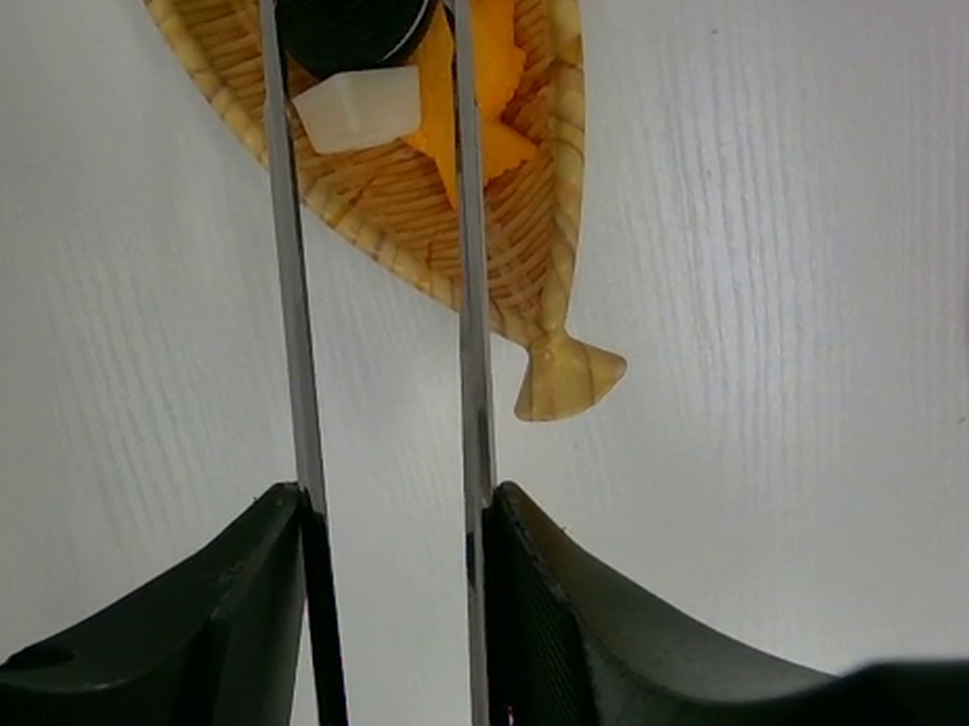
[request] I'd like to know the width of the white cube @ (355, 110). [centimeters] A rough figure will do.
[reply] 2 centimeters
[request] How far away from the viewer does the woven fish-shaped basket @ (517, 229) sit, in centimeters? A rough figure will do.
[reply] Estimated at 23 centimeters.
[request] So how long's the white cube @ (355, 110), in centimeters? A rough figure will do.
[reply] Probably 3 centimeters.
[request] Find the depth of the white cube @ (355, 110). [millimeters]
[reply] 212 millimeters, roughly.
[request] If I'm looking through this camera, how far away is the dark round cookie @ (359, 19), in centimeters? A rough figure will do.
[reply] Somewhere near 21 centimeters.
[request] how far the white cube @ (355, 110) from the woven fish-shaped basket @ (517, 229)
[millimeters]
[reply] ~55 millimeters
